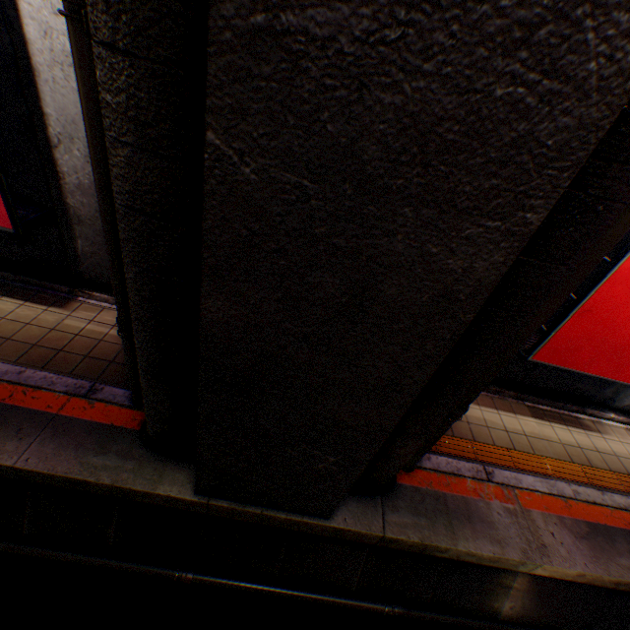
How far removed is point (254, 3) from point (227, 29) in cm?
12

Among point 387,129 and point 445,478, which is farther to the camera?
point 445,478

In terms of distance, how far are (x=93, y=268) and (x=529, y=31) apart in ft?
19.1

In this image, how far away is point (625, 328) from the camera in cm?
414

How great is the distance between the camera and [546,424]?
5582mm

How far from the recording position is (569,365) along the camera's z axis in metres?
4.61

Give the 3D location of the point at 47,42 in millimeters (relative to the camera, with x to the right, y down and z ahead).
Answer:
(-2830, -2882, 3336)

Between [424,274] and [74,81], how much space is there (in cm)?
448

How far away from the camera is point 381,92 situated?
3.85ft

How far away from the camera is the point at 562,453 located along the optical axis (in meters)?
5.16

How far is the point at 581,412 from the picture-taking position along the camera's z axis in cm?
600

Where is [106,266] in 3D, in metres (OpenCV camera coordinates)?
(-3.29, -0.77, 4.97)

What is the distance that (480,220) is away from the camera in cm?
143

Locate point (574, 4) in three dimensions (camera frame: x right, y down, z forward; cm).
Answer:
(82, -99, 100)

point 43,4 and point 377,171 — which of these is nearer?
point 377,171

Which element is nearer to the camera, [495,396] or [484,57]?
[484,57]

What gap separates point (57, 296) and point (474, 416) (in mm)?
7157

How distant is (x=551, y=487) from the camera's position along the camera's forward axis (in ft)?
15.1

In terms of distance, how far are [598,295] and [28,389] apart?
280 inches

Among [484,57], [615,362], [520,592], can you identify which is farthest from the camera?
[615,362]

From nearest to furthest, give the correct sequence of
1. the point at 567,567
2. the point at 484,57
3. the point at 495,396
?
1. the point at 484,57
2. the point at 567,567
3. the point at 495,396

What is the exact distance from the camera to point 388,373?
81.6 inches

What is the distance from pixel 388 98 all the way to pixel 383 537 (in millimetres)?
4226
